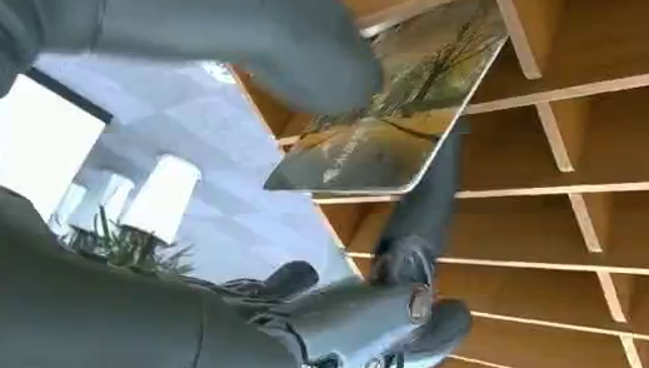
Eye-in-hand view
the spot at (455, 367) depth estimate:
21.7 cm.
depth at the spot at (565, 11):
11.9 cm.
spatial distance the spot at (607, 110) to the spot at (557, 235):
3.6 cm.
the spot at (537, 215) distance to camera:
14.9 cm.
